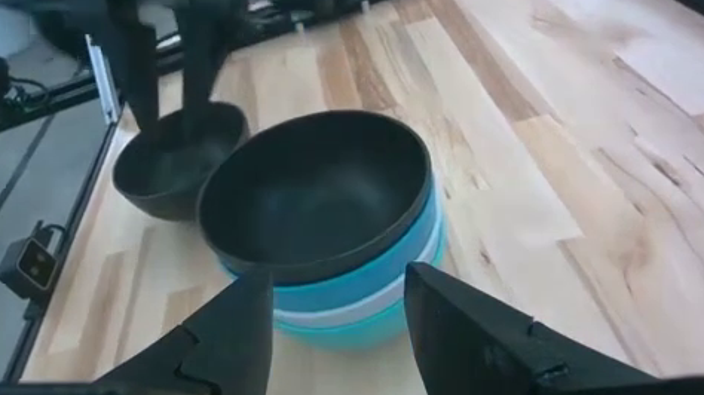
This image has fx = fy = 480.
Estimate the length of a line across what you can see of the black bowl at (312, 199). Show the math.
Actual span: about 14.5 cm
Edges: (204, 234), (428, 159)
Apparent span = sqrt((428 - 204)^2 + (234 - 159)^2) = 236 px
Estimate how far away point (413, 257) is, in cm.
27.0
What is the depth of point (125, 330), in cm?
43.7
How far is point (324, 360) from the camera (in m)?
0.356
